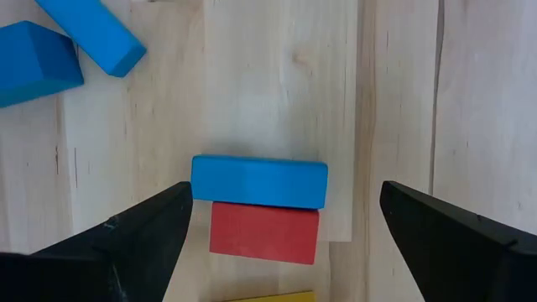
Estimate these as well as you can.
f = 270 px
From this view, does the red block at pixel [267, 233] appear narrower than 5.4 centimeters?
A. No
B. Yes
B
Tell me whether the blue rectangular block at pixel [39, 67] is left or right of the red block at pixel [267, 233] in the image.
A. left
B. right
A
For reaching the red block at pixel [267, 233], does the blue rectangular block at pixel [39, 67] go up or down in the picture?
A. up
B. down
B
